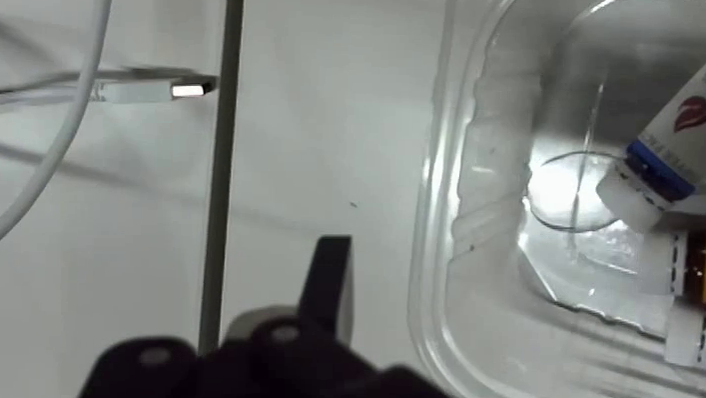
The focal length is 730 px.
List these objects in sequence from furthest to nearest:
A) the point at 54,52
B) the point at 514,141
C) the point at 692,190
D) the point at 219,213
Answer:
1. the point at 54,52
2. the point at 219,213
3. the point at 514,141
4. the point at 692,190

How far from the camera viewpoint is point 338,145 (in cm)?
29.0

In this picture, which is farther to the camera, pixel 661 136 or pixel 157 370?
pixel 661 136

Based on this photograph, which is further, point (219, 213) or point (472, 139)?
point (219, 213)

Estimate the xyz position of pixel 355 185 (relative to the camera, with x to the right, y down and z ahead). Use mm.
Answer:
(2, -5, 290)

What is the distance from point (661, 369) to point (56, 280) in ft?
0.926

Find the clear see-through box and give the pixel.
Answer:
[443,150]

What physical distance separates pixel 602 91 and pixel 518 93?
2.9cm

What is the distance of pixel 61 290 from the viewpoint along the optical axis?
374 millimetres

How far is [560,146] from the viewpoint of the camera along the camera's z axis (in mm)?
251

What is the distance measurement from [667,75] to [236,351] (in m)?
0.176

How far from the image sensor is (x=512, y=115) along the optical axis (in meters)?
0.256

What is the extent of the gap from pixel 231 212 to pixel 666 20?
0.189 meters

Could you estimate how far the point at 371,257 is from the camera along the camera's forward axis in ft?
0.964

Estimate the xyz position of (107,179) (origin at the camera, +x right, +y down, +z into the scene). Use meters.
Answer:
(-0.111, -0.009, 0.346)

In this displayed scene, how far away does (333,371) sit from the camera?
10.5 cm

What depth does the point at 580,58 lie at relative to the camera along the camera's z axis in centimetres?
24.2

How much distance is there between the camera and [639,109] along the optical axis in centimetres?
23.7
